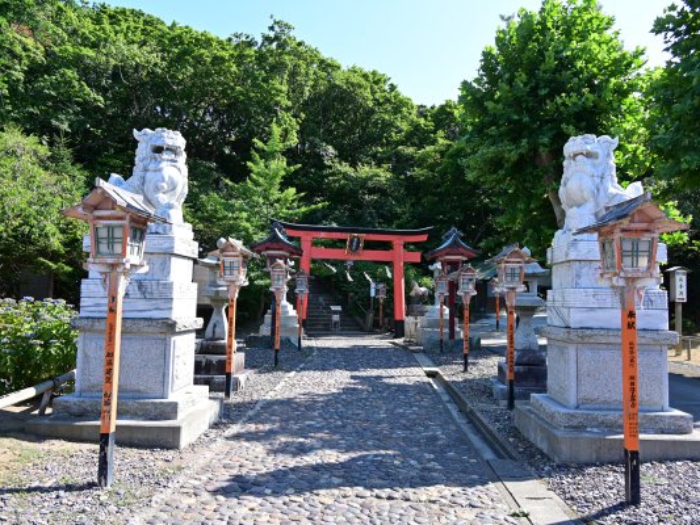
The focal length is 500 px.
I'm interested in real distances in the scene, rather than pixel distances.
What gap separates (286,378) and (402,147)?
23.2m

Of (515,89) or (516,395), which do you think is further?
(515,89)

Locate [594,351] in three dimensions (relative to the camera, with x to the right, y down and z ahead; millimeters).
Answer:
(2656, 964, 5386)

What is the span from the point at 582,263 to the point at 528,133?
8.69m

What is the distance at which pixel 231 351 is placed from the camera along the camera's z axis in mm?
8518

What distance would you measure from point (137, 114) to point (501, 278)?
25868mm

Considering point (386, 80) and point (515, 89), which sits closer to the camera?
point (515, 89)

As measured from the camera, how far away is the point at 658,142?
8.96 m

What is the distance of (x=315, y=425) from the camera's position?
672cm

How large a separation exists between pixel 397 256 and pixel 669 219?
708 inches

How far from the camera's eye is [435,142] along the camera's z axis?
32.3m

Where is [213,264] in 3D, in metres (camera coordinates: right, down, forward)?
(-3.00, 0.04, 11.05)

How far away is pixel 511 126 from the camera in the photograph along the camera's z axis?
1357 centimetres

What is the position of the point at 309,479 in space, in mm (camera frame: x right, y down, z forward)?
(-373, 1995, 4598)

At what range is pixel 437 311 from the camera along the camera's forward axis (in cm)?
1810

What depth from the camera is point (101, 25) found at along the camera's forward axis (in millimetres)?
29292

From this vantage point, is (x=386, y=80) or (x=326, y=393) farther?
(x=386, y=80)

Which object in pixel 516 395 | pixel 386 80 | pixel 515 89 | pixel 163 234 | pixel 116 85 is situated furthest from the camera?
pixel 386 80

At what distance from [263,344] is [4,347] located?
10474 mm

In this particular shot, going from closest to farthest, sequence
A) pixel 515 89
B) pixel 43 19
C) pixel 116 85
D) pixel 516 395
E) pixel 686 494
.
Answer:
pixel 686 494, pixel 516 395, pixel 515 89, pixel 43 19, pixel 116 85

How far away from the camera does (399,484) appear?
4523mm

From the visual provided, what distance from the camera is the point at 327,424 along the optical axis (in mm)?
6812

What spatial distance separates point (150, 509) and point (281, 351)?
12258 mm
